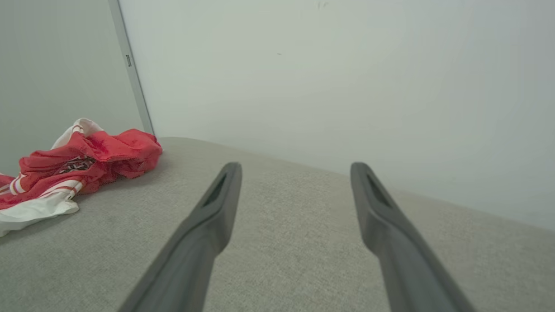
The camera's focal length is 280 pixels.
Depth check: which is nearer the camera, the garment at <66, 171> or point <443, 166>? garment at <66, 171>
Depth check: which is nearer the camera, point <128, 168> or point <217, 139>? point <128, 168>
Depth check: which is nearer the camera, point <314, 188> or point <127, 279>? point <127, 279>
Depth check: which is nearer the camera, point <126, 193> or point <468, 182>? point <126, 193>
how far is it the garment at <66, 171> to point <217, 139>
(Unit: centimetres) A rough figure will do. Leave out the unit. 49
